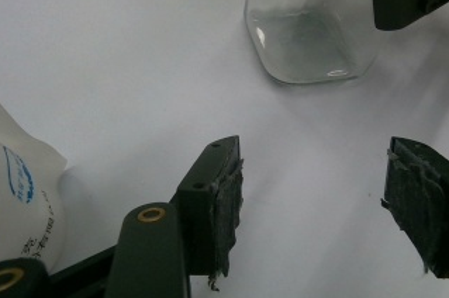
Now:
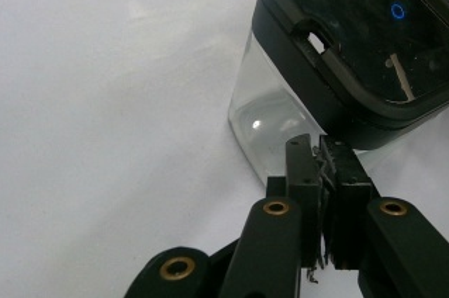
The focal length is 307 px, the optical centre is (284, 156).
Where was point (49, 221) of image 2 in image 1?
[100, 74]
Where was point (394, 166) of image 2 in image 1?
[393, 76]
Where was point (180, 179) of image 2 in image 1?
[203, 59]
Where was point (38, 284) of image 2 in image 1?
[93, 115]
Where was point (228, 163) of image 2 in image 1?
[244, 53]
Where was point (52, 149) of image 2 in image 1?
[102, 25]
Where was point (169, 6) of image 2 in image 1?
out of view
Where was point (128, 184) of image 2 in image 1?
[161, 57]
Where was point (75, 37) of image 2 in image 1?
out of view
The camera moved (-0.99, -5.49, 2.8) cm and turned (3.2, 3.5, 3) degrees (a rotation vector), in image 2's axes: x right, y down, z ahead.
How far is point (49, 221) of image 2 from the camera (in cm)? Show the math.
Same point in image 1: (100, 74)
Lens distortion: small
With the camera's turn undone = (100, 74) rotated by (-3.2, -3.5, -3) degrees = (72, 100)
Disparity in y = 100 - 221 = -121 px
Pixels from centre = 100 - 156 = -56 px
Depth = (focal length · move down - pixels from centre · move ahead) / disparity = (307 · (-5.49) - (-56) · 2.8) / (-121) = (-1685.43 - (-156.8)) / (-121) = -1528.63 / (-121) = 12.6 cm
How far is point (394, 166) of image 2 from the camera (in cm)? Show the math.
Same point in image 1: (393, 76)
Lens distortion: small
With the camera's turn undone = (393, 76) rotated by (-3.2, -3.5, -3) degrees = (367, 90)
Disparity in y = 90 - 166 = -76 px
Pixels from centre = 90 - 156 = -66 px
Depth = (focal length · move down - pixels from centre · move ahead) / disparity = (307 · (-5.49) - (-66) · 2.8) / (-76) = (-1685.43 - (-184.8)) / (-76) = -1500.63 / (-76) = 19.7 cm
